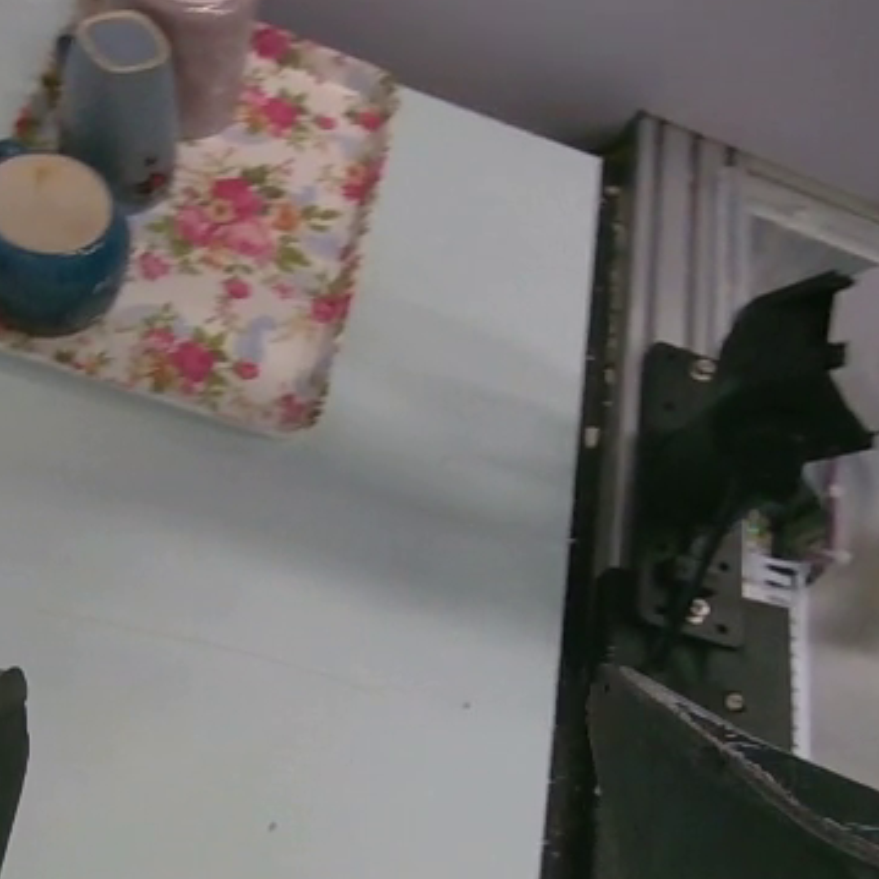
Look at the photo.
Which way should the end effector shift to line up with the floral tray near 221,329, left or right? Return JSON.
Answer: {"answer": "left"}
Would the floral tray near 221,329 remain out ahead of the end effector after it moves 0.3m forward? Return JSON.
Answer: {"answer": true}
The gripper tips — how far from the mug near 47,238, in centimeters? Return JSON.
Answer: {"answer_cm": 38.3}
